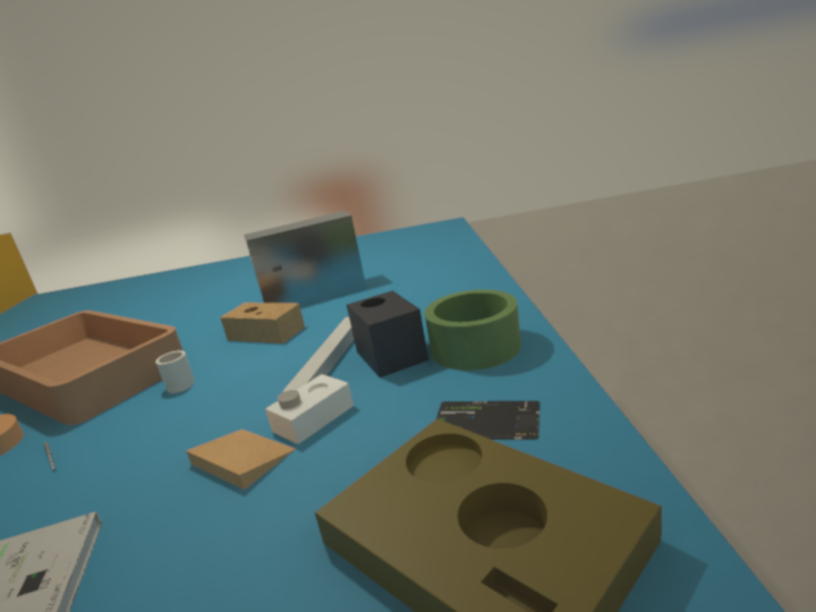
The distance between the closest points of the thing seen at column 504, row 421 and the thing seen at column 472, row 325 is 6cm.
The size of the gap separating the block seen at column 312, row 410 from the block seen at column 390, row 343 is 5cm.
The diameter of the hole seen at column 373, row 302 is 3cm.
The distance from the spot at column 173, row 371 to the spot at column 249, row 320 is 12cm.
